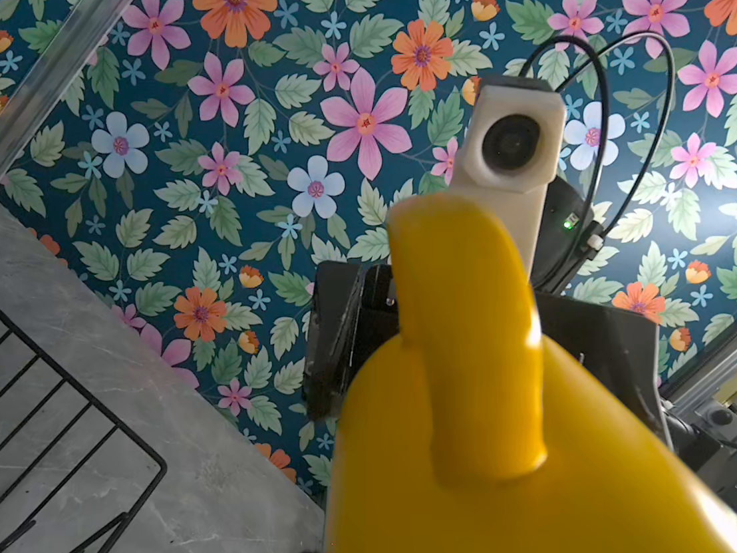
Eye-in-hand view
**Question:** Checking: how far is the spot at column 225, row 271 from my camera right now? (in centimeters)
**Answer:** 71.4 centimeters

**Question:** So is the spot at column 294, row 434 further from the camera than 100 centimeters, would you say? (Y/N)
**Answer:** N

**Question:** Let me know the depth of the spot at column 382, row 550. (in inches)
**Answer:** 2.6 inches

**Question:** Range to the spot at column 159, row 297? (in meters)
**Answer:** 0.712 meters

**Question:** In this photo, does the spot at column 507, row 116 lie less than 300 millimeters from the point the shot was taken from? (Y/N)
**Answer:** Y

